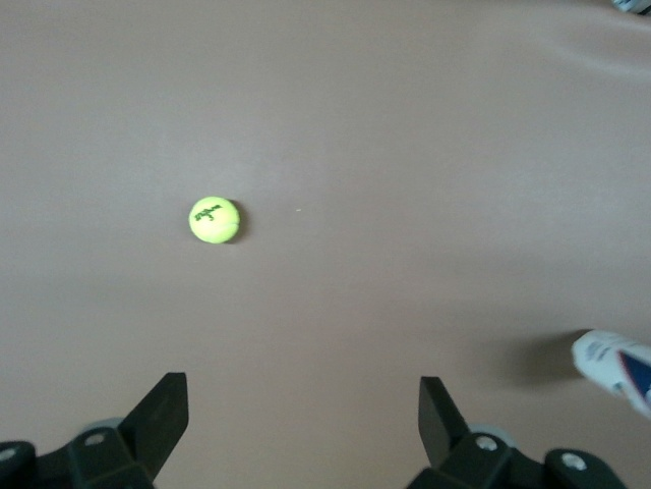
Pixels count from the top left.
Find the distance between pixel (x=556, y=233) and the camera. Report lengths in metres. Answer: Approximately 0.579 m.
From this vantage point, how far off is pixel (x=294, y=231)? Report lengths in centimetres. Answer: The camera is 60.5 cm from pixel (x=294, y=231).
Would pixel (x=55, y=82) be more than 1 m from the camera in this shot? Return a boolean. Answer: false
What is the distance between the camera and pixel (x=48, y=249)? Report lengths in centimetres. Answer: The depth is 63.5 cm.
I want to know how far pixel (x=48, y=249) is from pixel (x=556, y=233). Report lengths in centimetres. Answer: It comes to 79.6 cm.
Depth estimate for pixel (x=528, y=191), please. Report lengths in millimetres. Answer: I'd say 576 mm.
